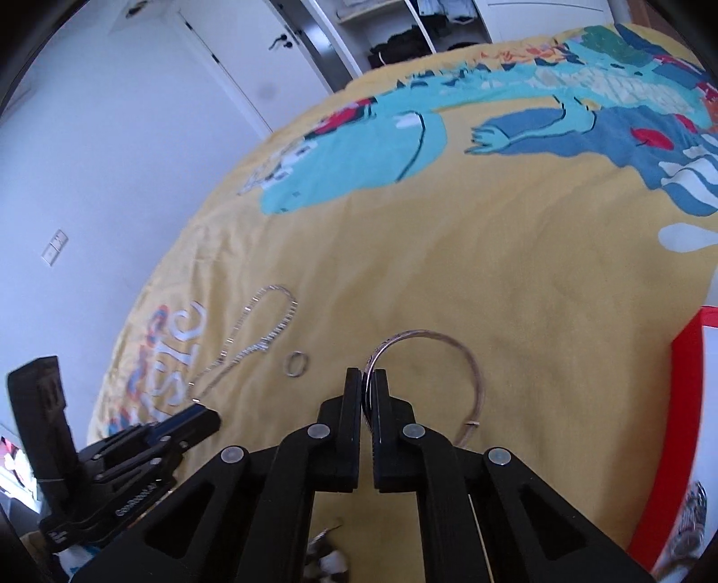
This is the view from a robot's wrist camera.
If you stretched a string from the surface at column 241, row 360 straight to the surface at column 461, row 242, how long would it be? Measure in mm. Roughly is fine. Number only.

212

What's the distance between the surface at column 222, row 145 and the surface at column 430, row 186? Measure in mm. Roughly is fine. Number only.

2024

Distance of the surface at column 290, row 353 from the lens? Measure in mm. Roughly is fine. Number only.

209

quick q: the surface at column 430, row 186 farther from cam than the surface at column 222, row 145? Return a boolean.

false

What's the camera depth reading for the surface at column 241, row 360? Measure in mm. Roughly is fine. Number only.

235

how far away is the surface at column 461, row 242 from the camera in this shot
Measure in mm. Roughly is fine. Number only.

186

